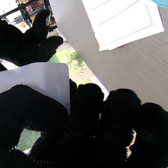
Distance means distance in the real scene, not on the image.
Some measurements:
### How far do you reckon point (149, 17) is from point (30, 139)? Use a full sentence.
The vector from point (149, 17) to point (30, 139) has a length of 48.3 centimeters.

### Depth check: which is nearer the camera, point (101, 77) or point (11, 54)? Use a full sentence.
Between point (101, 77) and point (11, 54), the one closer to the camera is point (11, 54).

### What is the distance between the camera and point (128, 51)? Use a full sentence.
Seen from the camera, point (128, 51) lies at a depth of 31.7 centimeters.

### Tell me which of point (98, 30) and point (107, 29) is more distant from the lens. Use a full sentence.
Of the two, point (98, 30) and point (107, 29), the farther is point (98, 30).

